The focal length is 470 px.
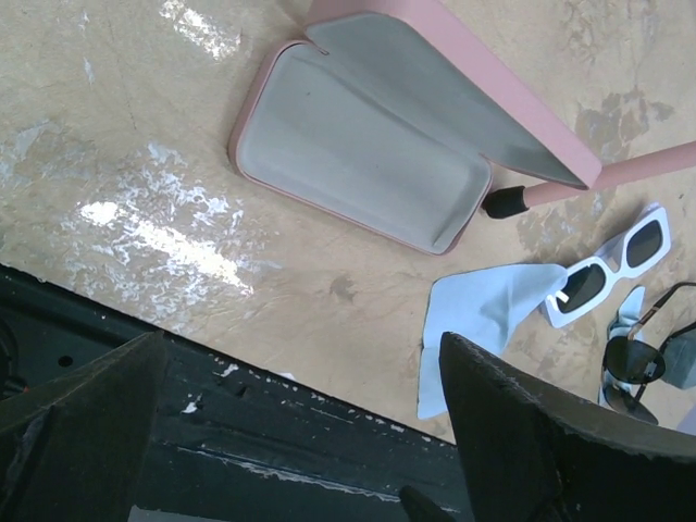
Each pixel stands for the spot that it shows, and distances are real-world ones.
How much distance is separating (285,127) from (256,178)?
3.0cm

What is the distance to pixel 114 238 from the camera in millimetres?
217

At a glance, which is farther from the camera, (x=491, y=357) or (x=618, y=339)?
(x=618, y=339)

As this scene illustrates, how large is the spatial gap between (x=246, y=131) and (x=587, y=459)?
19.3 cm

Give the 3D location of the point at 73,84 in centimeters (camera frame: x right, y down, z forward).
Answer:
(-11.3, -7.2, 18.5)

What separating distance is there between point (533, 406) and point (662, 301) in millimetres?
517

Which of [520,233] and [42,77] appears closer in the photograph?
[42,77]

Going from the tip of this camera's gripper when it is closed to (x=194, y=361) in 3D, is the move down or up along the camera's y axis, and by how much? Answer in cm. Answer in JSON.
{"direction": "down", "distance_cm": 3.2}

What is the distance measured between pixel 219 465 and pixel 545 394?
25.8 centimetres

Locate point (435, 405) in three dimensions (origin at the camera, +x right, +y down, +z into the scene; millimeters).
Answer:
(74, 122, 397)

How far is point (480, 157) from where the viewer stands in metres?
0.305

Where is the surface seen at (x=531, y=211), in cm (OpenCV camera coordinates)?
(13.7, -3.7, 35.7)

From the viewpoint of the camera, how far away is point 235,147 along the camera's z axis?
0.723 feet

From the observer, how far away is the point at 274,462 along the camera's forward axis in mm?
325

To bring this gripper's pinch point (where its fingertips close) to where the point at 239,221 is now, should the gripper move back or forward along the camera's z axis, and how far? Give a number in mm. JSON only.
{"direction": "forward", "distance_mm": 98}

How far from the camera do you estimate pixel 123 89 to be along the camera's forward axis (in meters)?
0.195

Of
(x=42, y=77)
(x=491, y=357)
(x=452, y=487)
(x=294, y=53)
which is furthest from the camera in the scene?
(x=452, y=487)

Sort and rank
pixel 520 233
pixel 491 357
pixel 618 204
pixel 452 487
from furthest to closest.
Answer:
pixel 452 487 > pixel 618 204 > pixel 520 233 > pixel 491 357

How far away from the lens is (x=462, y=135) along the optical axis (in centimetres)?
27.6

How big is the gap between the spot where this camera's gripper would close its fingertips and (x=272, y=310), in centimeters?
13.4

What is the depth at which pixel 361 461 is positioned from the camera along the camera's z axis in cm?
37.4

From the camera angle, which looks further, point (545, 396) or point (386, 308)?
point (386, 308)

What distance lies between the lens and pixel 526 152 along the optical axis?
0.240 meters

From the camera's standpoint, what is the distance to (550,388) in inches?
3.90

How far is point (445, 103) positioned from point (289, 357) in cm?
17.7

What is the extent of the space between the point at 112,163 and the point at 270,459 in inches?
8.80

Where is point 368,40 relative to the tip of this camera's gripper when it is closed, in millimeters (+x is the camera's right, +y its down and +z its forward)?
(22, -112, 37)
